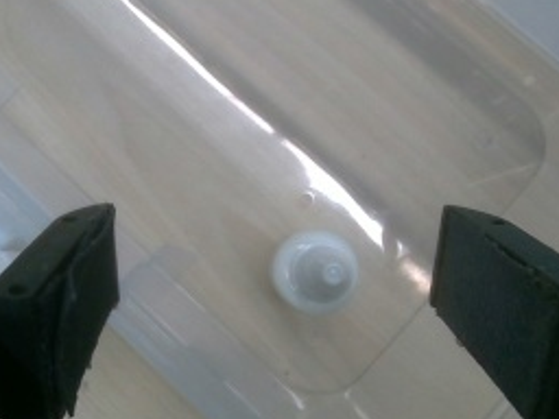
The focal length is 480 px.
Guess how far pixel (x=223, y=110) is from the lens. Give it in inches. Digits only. 9.0
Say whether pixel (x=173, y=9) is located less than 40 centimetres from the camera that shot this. yes
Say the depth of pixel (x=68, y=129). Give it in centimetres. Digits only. 22.0
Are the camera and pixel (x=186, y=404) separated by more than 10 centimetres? yes
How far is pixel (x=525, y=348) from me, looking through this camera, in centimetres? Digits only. 7.9
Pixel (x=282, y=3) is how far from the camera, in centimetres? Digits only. 23.7
